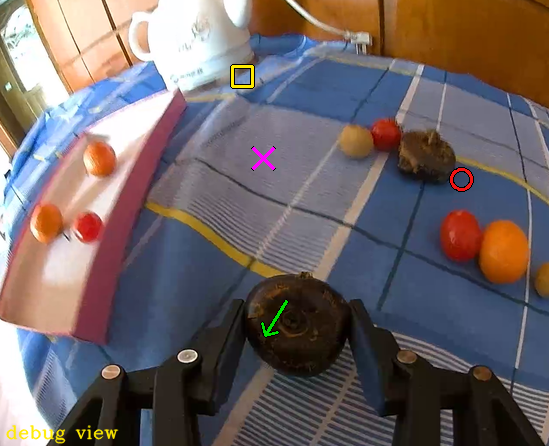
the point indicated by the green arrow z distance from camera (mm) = 100
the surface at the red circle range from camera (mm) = 166
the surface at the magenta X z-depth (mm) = 210
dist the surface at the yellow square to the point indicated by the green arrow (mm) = 348
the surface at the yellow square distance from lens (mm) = 336
